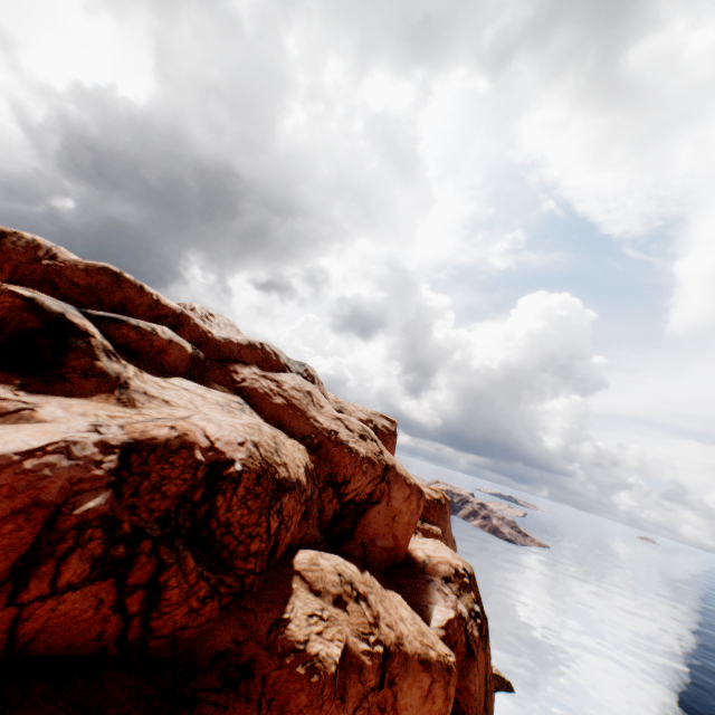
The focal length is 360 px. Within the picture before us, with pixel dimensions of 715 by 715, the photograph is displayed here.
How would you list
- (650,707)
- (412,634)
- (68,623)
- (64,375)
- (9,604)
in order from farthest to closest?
(650,707) → (412,634) → (64,375) → (68,623) → (9,604)

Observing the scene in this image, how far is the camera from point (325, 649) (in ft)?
55.3

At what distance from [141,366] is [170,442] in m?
9.08

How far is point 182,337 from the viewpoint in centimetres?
2898

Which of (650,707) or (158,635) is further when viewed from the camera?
(650,707)

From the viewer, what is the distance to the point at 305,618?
17.8 meters

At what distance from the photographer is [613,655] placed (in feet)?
208

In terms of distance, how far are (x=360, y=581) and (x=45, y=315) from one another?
79.4ft

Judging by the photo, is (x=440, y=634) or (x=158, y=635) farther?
(x=440, y=634)

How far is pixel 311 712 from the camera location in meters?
15.1

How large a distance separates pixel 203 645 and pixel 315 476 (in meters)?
13.2

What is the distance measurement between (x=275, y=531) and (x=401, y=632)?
1054cm

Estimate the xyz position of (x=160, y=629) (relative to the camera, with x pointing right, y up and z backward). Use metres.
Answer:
(-7.94, -10.95, -14.39)

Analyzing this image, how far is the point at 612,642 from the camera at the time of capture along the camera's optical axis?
6856cm

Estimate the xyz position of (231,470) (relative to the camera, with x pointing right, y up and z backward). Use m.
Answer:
(-6.03, -5.44, -17.16)

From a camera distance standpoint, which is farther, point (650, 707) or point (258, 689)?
point (650, 707)

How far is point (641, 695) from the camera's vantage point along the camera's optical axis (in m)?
52.7

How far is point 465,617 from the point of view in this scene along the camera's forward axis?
30688 mm

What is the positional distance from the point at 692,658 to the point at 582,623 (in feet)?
72.3

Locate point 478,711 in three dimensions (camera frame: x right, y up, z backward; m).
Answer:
(10.29, -30.03, -30.36)

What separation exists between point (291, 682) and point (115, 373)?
17.7m

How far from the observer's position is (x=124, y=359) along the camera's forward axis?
2211cm

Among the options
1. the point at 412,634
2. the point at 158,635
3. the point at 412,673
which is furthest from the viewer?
the point at 412,634
